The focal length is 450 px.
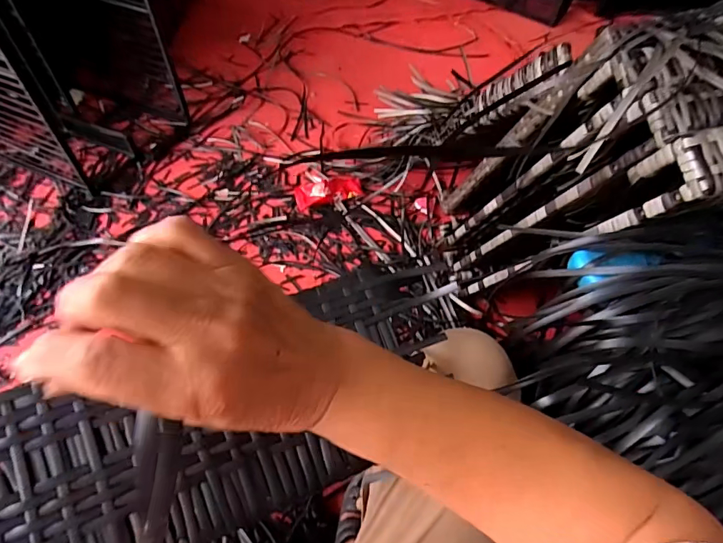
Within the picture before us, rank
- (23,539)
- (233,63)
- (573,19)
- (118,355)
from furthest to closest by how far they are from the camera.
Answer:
(573,19)
(233,63)
(23,539)
(118,355)

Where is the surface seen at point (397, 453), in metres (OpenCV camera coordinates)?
(0.020, 0.100, 0.250)

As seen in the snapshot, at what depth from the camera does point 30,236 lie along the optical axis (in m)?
1.19

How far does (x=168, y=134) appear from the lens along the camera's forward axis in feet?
4.75

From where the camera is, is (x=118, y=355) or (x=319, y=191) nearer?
(x=118, y=355)

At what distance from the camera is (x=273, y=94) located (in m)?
1.61

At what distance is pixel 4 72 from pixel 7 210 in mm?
430

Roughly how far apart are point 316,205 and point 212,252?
106.2 cm

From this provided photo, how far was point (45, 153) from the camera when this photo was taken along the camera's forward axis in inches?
51.67

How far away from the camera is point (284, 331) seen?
213 mm

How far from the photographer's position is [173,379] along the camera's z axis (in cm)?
17.6

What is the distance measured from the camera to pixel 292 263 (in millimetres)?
1151

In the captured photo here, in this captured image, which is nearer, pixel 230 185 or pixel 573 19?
pixel 230 185

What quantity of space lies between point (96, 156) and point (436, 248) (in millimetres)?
1077

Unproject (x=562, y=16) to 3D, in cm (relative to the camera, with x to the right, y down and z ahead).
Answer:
(89.8, -113.7, 202.9)

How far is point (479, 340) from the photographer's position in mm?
537

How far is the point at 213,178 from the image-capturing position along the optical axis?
1337 millimetres

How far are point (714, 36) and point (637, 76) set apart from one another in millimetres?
116

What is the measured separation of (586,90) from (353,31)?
1561 mm

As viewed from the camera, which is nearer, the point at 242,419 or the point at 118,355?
the point at 118,355

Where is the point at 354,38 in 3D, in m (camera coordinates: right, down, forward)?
(-0.028, -0.966, 1.883)

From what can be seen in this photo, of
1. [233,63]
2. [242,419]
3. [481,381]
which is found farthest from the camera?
[233,63]

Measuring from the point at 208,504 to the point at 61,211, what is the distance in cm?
113.9
